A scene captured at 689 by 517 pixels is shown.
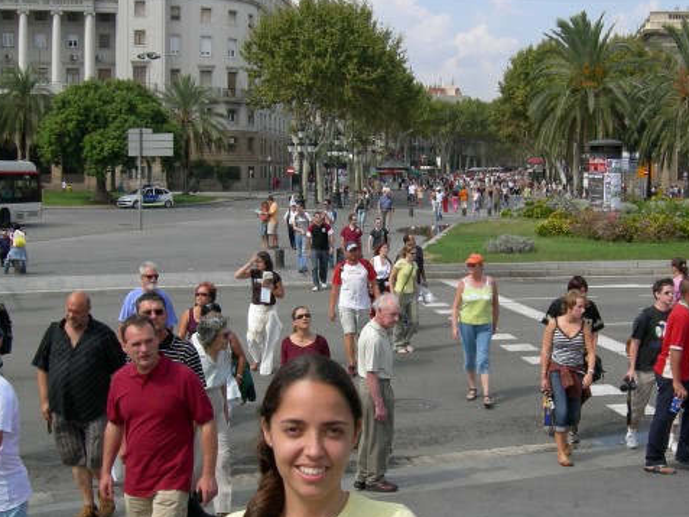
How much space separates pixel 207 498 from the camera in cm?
585

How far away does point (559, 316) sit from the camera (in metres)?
9.41

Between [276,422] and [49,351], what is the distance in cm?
536

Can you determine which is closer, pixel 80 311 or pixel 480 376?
pixel 80 311

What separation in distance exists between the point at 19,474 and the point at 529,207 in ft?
129

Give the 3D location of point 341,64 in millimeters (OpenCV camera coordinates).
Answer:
(-185, -12527, 63756)

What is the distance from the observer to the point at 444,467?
9095mm

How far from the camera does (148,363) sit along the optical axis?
5793 mm

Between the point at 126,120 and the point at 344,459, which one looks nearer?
the point at 344,459

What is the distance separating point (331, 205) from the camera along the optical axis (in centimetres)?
6243

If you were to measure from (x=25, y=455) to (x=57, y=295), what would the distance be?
12856mm

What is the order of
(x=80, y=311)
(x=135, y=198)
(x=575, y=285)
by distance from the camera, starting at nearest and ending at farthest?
(x=80, y=311) → (x=575, y=285) → (x=135, y=198)

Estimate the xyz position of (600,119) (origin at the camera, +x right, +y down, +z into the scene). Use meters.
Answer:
(11.73, -6.39, 45.08)

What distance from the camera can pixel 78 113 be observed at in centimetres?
6664

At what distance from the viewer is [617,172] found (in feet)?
121

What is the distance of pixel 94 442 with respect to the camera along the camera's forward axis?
284 inches

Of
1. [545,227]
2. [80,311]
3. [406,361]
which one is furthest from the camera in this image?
[545,227]

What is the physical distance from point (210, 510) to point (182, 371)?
2380 millimetres

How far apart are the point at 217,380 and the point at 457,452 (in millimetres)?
3059

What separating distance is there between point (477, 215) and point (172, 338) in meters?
47.3

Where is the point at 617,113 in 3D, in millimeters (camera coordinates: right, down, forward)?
(13320, -7080, 47926)

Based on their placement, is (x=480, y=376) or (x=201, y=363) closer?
(x=201, y=363)

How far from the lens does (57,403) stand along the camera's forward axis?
7209 mm
